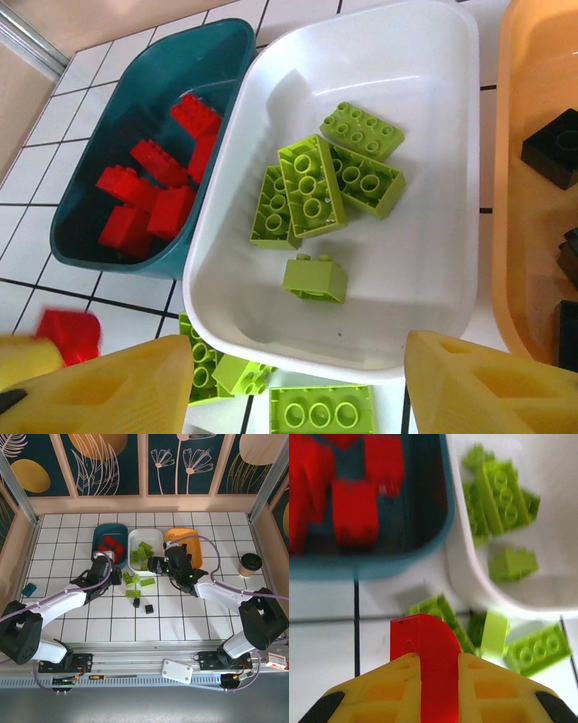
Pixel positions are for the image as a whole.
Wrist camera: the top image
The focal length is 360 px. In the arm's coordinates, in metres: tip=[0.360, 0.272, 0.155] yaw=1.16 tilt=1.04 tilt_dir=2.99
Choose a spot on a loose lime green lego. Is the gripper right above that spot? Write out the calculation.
Loose lime green lego: at (320, 415)
Going straight down, the gripper lands at: (370, 380)
Offset right in the picture: about -0.044 m
Offset up in the picture: about -0.012 m
Picture right, in the arm's axes = (cos(yaw), sin(yaw)) = (cos(1.16), sin(1.16)) = (0.399, 0.917)
Picture up, in the arm's axes = (-sin(yaw), cos(yaw)) = (-0.917, 0.399)
Move = offset right * picture right + offset up * picture up = -0.044 * (0.399, 0.917) + (-0.012) * (-0.917, 0.399) = (-0.007, -0.045) m
Target = tip + move = (0.360, 0.272) + (-0.007, -0.045) = (0.353, 0.227) m
Length of the move = sqrt((-0.007)^2 + (-0.045)^2) = 0.046 m
Lined up (within 0.02 m)? 0.046 >= 0.02, so no
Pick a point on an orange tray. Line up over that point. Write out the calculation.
Orange tray: at (524, 235)
Going straight down, the gripper lands at: (370, 380)
Offset right in the picture: about 0.086 m
Offset up in the picture: about 0.077 m
Picture right, in the arm's axes = (cos(yaw), sin(yaw)) = (cos(1.16), sin(1.16)) = (0.399, 0.917)
Picture up, in the arm's axes = (-sin(yaw), cos(yaw)) = (-0.917, 0.399)
Move = offset right * picture right + offset up * picture up = 0.086 * (0.399, 0.917) + 0.077 * (-0.917, 0.399) = (-0.036, 0.110) m
Target = tip + move = (0.360, 0.272) + (-0.036, 0.110) = (0.324, 0.382) m
Length of the move = sqrt((-0.036)^2 + 0.110^2) = 0.116 m
Lined up to begin with (within 0.02 m)? 0.116 >= 0.02, so no
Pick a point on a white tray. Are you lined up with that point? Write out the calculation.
White tray: at (424, 235)
Going straight down, the gripper lands at: (370, 380)
Offset right in the picture: about 0.033 m
Offset up in the picture: about 0.090 m
Picture right, in the arm's axes = (cos(yaw), sin(yaw)) = (cos(1.16), sin(1.16)) = (0.399, 0.917)
Picture up, in the arm's axes = (-sin(yaw), cos(yaw)) = (-0.917, 0.399)
Move = offset right * picture right + offset up * picture up = 0.033 * (0.399, 0.917) + 0.090 * (-0.917, 0.399) = (-0.069, 0.066) m
Target = tip + move = (0.360, 0.272) + (-0.069, 0.066) = (0.291, 0.338) m
Length of the move = sqrt((-0.069)^2 + 0.066^2) = 0.095 m
Lined up (within 0.02 m)? 0.095 >= 0.02, so no
